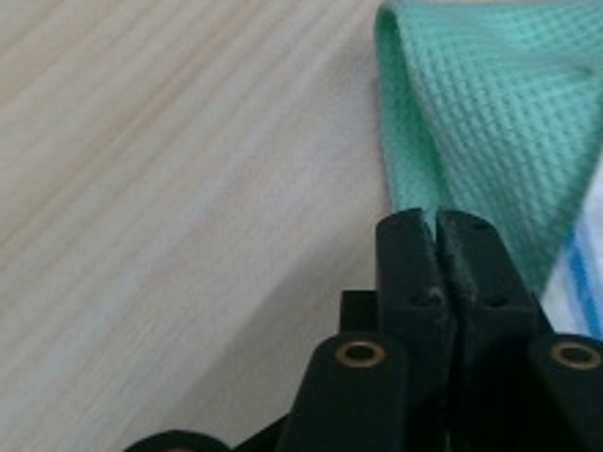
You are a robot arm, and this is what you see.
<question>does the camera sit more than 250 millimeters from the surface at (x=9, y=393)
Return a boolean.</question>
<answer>false</answer>
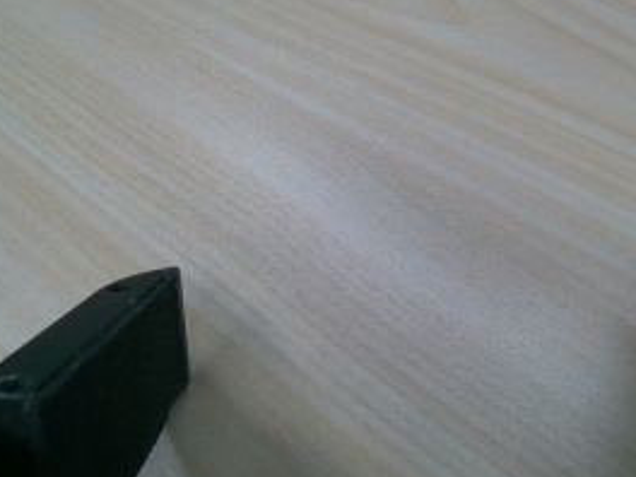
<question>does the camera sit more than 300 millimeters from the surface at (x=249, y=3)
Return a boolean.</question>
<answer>false</answer>
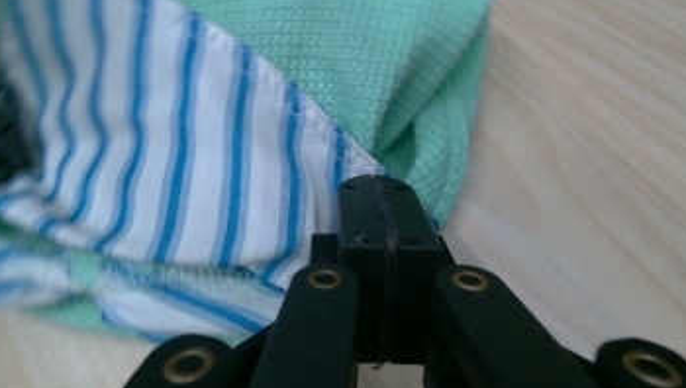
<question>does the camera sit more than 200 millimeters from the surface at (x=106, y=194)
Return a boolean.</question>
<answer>false</answer>
